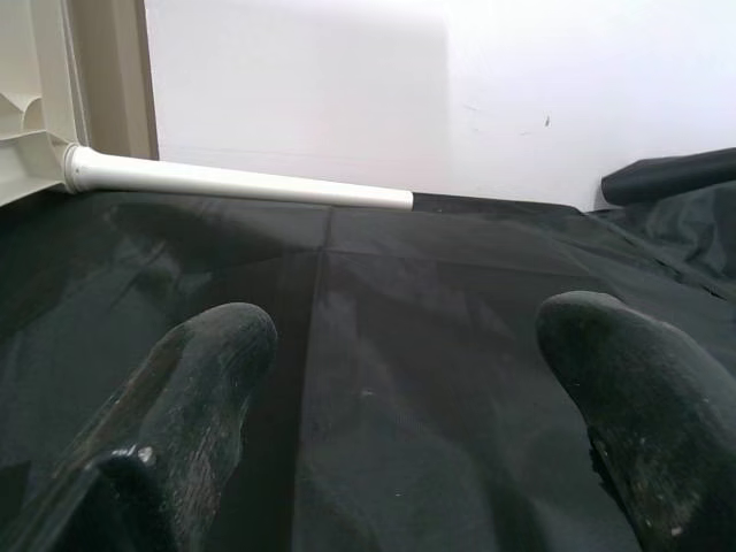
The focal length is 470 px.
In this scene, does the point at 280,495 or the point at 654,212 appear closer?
the point at 280,495

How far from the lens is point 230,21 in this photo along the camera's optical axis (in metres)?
0.584

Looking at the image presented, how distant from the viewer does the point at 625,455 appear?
0.072 metres

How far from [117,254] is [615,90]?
639 mm

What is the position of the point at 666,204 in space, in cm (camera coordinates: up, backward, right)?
(8.2, -60.0, 38.7)

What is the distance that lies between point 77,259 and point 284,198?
0.630 ft

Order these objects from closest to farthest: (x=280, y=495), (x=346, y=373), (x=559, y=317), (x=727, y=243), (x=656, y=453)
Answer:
(x=656, y=453) < (x=559, y=317) < (x=280, y=495) < (x=346, y=373) < (x=727, y=243)

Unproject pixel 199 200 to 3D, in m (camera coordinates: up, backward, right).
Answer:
(0.066, -0.460, -0.166)

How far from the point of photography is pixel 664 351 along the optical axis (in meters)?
0.070

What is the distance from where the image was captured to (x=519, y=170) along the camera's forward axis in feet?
2.179

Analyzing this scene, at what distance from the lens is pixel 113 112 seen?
0.582 meters

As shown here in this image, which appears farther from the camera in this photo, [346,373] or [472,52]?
[472,52]

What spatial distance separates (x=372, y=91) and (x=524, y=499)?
1.794 feet

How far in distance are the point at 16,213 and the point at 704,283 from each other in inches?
25.44

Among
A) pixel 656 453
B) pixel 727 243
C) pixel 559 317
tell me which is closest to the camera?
pixel 656 453

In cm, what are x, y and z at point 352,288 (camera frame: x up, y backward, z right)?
(-1.5, -34.4, -1.1)

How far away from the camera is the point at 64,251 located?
36.1cm

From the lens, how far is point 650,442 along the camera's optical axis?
6.7cm

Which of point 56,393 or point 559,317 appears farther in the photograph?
point 56,393

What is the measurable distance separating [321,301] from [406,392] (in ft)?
0.344

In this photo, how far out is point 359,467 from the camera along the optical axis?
192 millimetres

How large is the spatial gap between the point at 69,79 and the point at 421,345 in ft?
1.369

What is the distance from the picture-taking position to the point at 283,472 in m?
0.187
